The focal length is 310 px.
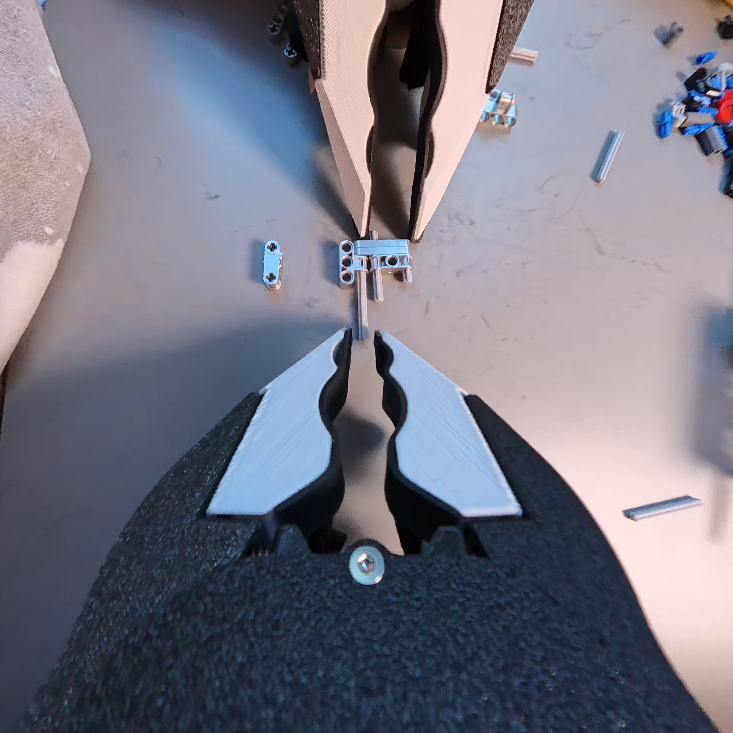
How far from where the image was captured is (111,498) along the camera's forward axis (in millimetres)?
138

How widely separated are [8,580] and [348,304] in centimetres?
18.8

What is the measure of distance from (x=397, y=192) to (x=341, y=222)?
0.038 meters

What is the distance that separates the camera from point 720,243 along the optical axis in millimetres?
190

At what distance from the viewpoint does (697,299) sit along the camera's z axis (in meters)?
0.182

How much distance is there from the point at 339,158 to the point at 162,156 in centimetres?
10.1

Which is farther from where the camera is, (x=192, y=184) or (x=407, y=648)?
(x=192, y=184)

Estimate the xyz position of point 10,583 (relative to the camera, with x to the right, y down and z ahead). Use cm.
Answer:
(-14.8, 9.0, 12.9)

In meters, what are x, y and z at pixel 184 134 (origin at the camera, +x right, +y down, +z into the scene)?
(-0.100, -0.127, 0.169)

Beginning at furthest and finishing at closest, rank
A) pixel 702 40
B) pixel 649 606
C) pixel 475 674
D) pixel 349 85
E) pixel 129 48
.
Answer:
pixel 702 40, pixel 129 48, pixel 649 606, pixel 349 85, pixel 475 674

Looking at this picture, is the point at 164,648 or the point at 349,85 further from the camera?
the point at 349,85

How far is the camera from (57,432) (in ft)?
0.460

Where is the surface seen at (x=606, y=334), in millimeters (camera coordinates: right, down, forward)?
(135, -19, 174)

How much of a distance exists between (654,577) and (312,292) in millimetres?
224

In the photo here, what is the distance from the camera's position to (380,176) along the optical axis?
17.6 cm

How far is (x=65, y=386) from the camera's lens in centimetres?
14.3

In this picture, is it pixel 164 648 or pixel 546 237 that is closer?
pixel 164 648

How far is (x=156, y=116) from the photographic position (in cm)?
16.9

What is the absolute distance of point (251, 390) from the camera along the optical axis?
0.496 feet

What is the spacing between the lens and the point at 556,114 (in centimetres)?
19.4

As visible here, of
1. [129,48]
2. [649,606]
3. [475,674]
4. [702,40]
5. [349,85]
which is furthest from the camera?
[702,40]

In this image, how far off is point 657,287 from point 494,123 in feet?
0.453

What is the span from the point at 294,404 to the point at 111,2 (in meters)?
0.266
